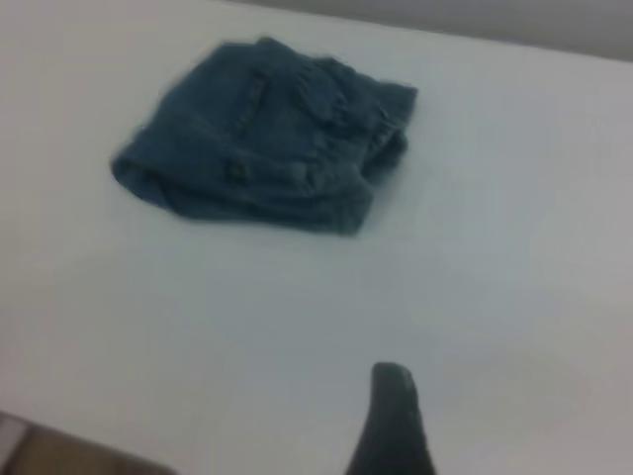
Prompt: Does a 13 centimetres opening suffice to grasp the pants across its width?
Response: No.

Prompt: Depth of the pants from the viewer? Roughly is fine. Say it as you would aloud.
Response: Fifty-nine centimetres.

